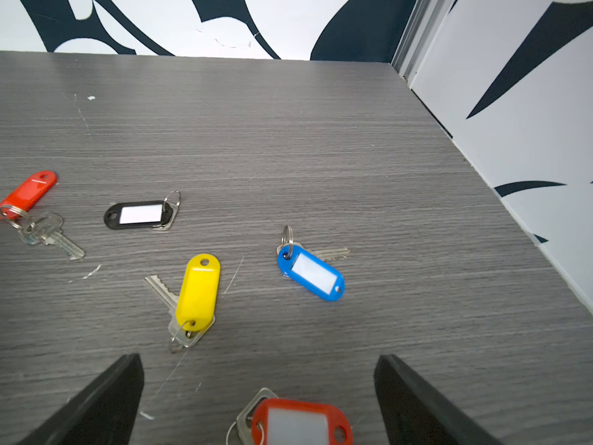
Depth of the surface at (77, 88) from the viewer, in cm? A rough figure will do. 28cm
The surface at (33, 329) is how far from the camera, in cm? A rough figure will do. 13cm
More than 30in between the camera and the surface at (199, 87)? No
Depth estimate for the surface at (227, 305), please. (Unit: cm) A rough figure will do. 16cm
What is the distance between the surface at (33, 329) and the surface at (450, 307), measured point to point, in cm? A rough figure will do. 26cm
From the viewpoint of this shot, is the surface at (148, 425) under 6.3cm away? No
